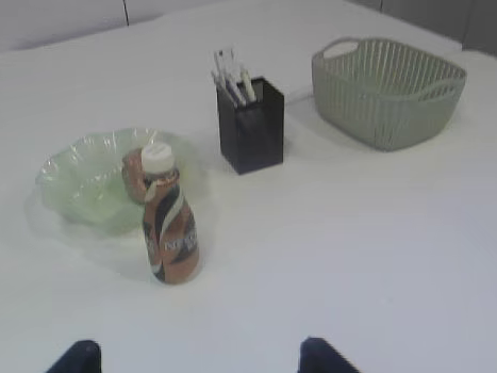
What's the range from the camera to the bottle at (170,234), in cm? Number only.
54.4
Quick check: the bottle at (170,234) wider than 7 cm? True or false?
False
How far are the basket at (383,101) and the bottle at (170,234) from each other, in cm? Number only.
37.1
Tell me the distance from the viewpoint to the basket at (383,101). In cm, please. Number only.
70.8
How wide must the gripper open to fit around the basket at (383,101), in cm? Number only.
21.1
